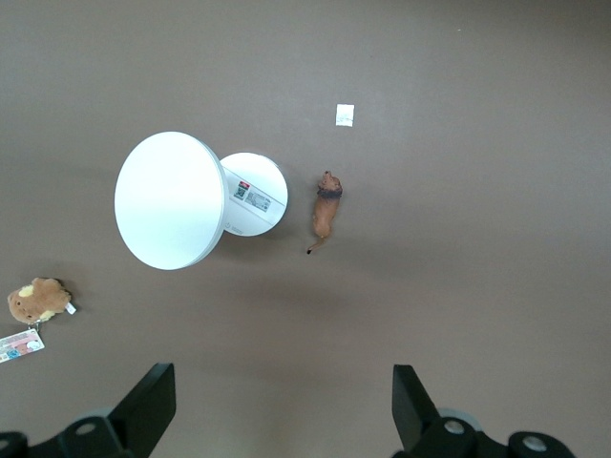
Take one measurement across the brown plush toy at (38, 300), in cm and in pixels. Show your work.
Actual size ≈ 5.7 cm
Edge pixels: (29, 285), (49, 318)
Size in the image = √((49 − 29)² + (318 − 285)²) = 39 px
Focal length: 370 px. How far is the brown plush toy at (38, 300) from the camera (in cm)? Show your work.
Depth = focal length × actual size / size in the image = 370 × 5.7 / 39 = 54.1 cm
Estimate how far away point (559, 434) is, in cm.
62.8
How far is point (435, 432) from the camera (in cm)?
10.2
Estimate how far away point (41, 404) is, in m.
0.622
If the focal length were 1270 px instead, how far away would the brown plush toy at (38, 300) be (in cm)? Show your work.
Depth = focal length × actual size / size in the image = 1270 × 5.7 / 39 = 185.6 cm
